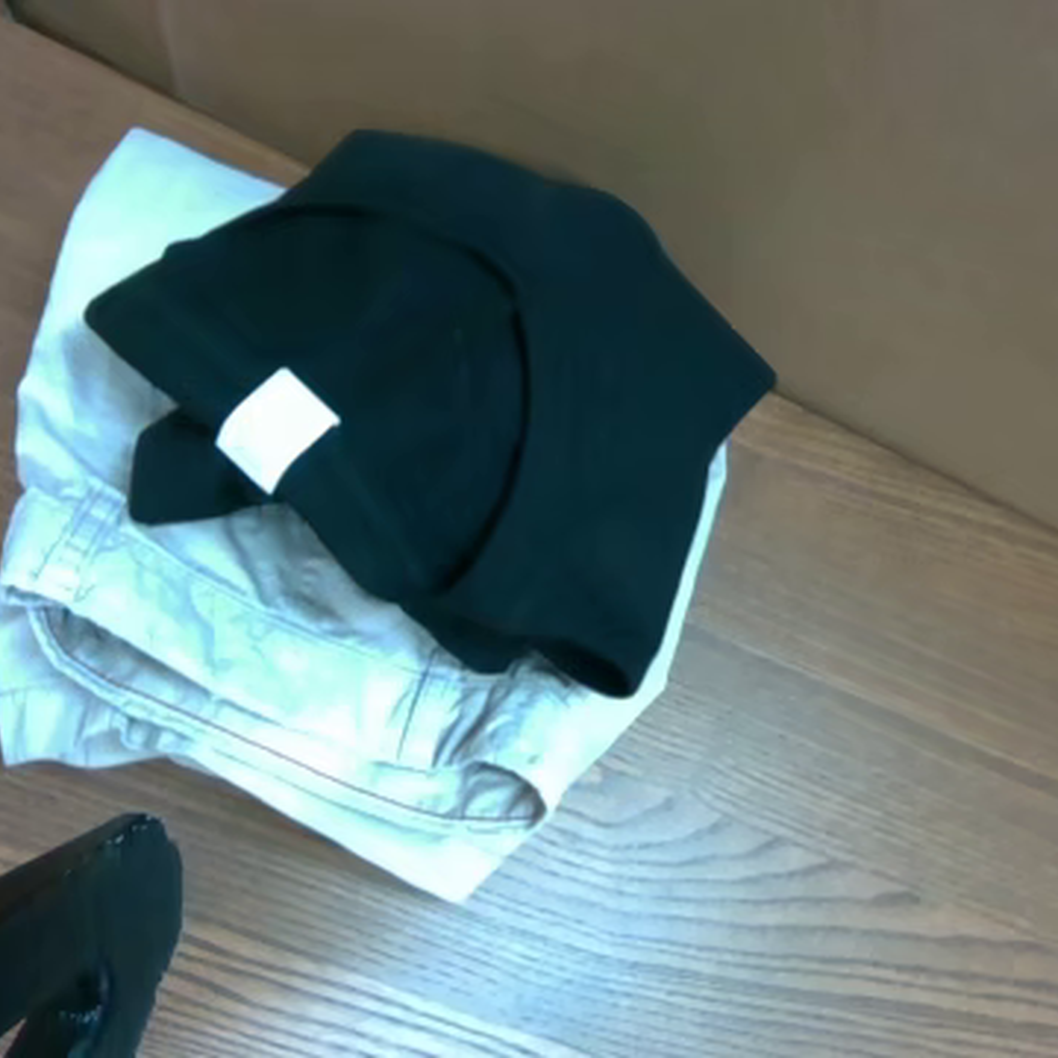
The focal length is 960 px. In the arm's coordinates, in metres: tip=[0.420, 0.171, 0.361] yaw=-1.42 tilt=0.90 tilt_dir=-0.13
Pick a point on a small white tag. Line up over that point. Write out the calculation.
Small white tag: at (280, 415)
Where the gripper would land: (350, 913)
Error right in the picture: about -0.053 m
Error up in the picture: about 0.150 m
Picture right, in the arm's axes = (cos(yaw), sin(yaw)) = (cos(-1.42), sin(-1.42)) = (0.150, -0.989)
Picture up, in the arm's axes = (-sin(yaw), cos(yaw)) = (0.989, 0.150)
Move = error right * picture right + error up * picture up = -0.053 * (0.150, -0.989) + 0.150 * (0.989, 0.150) = (0.140, 0.075) m
Target = tip + move = (0.420, 0.171) + (0.140, 0.075) = (0.560, 0.246) m
Distance to move = sqrt(0.140^2 + 0.075^2) = 0.159 m
Lined up before moving (within 0.02 m)? 0.159 >= 0.02, so no
